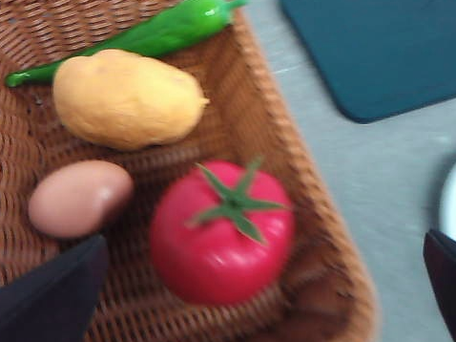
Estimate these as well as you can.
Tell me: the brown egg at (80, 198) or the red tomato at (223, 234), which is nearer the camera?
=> The red tomato
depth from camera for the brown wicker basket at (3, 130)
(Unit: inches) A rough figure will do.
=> About 11 inches
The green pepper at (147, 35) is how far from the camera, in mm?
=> About 316 millimeters
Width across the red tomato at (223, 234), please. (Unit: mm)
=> About 77 millimeters
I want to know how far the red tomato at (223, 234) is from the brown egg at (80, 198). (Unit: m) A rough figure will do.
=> About 0.09 meters
